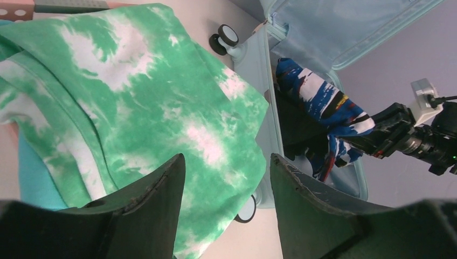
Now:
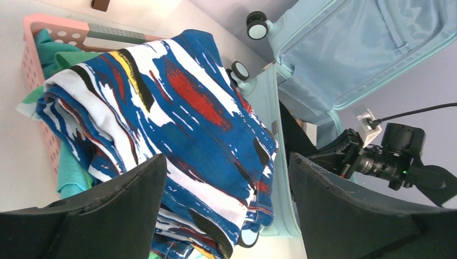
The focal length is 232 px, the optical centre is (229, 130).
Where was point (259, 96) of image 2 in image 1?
[250, 63]
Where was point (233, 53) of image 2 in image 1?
[220, 14]
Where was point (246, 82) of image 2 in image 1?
[236, 48]
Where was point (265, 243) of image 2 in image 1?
[264, 213]
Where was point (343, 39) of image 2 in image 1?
out of view
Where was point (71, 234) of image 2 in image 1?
on the gripper
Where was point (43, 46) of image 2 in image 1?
out of view
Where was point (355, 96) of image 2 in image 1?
[356, 54]
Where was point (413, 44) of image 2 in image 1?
out of view
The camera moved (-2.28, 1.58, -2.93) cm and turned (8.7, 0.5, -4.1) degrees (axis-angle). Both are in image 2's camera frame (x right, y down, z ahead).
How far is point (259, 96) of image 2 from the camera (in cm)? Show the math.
In image 1: (250, 63)
Lens distortion: small
Without the rotation = (250, 63) rotated by (-8.7, -0.5, 4.1) degrees = (251, 101)
Shift in x = 251 − 259 = -8 px, too small to triangulate
Depth by eye ≈ 56.2 cm
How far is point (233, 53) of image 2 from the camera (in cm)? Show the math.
In image 1: (220, 14)
Lens distortion: small
Without the rotation = (220, 14) rotated by (-8.7, -0.5, 4.1) degrees = (225, 55)
Shift in x = 225 − 233 = -8 px, too small to triangulate
Depth by eye ≈ 68.6 cm
